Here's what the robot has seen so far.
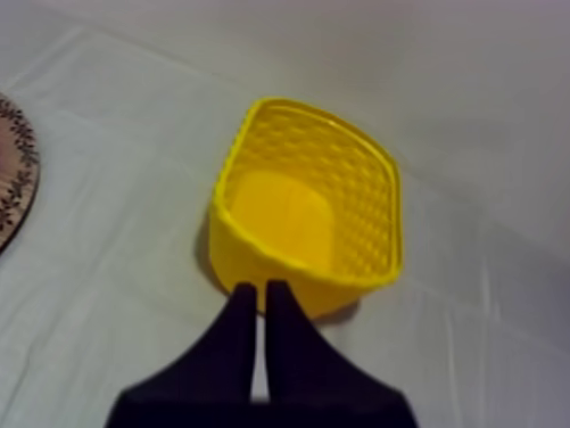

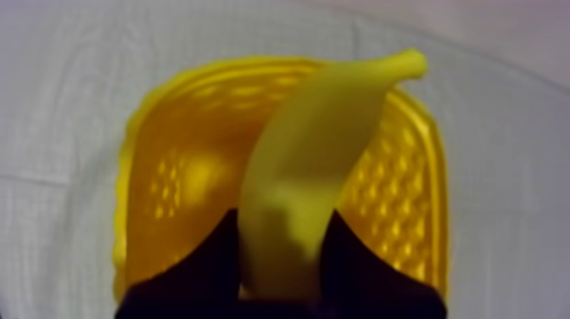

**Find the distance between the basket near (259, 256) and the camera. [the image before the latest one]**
roughly 339 mm

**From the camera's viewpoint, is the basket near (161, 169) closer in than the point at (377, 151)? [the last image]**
yes

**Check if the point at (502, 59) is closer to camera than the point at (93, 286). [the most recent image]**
no

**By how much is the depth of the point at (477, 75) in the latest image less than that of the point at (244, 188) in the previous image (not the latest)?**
164 mm

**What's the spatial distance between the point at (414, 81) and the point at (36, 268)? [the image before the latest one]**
roughly 526 mm

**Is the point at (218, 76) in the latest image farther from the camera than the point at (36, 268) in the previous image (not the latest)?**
no

